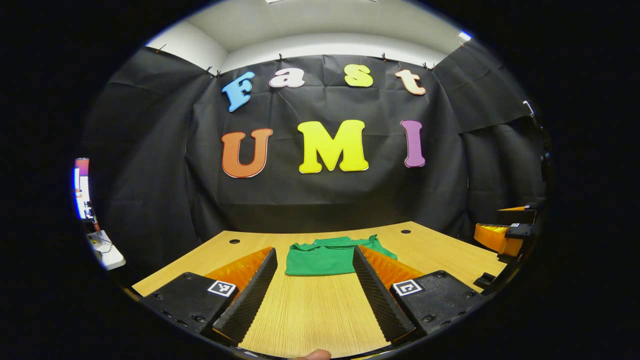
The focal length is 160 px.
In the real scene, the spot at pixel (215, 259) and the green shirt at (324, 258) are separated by 15.7 in, point to point.
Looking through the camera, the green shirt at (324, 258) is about 19.6 in away.
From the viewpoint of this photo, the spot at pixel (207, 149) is 29.6 in away.
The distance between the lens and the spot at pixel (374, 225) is 30.5 in.
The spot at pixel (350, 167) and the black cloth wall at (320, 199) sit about 8.9 in from each other.
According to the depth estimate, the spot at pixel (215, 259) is 16.7 in from the camera.
